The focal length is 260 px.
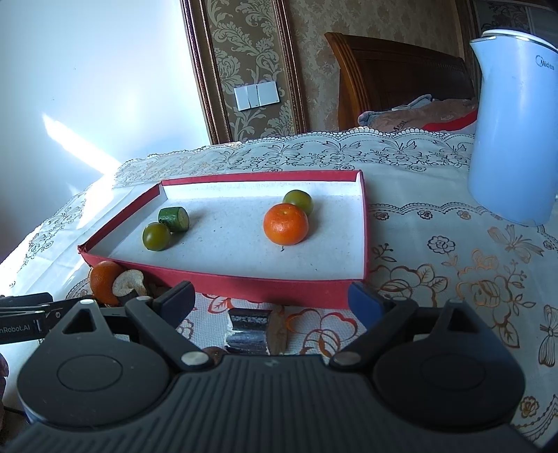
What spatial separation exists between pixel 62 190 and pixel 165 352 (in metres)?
1.03

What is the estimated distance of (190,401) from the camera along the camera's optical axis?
41 mm

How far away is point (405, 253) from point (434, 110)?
1.25 meters

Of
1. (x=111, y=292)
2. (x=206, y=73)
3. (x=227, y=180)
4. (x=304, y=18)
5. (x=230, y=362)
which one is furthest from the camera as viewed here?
(x=304, y=18)

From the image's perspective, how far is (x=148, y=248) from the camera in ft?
0.92

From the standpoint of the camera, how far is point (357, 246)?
23.8 centimetres

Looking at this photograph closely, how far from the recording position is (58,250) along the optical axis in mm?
335

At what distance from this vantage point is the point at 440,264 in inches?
7.62

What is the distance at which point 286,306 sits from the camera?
19.7 centimetres

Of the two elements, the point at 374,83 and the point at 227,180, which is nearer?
the point at 227,180

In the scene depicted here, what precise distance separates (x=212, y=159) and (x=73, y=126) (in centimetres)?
61.3

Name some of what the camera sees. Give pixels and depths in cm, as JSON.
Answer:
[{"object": "tangerine", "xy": [286, 224], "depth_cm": 24.1}, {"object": "green fruit", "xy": [298, 201], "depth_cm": 27.6}, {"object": "tray", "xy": [265, 288], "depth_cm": 18.4}]

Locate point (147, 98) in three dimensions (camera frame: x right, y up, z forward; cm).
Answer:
(-43.7, 43.4, 76.7)

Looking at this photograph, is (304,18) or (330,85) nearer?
(304,18)

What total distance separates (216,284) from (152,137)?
830 millimetres

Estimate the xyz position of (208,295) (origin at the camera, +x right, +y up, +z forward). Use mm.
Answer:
(-56, -66, 219)

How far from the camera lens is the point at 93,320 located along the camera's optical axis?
6.4cm

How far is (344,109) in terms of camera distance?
3.599 ft
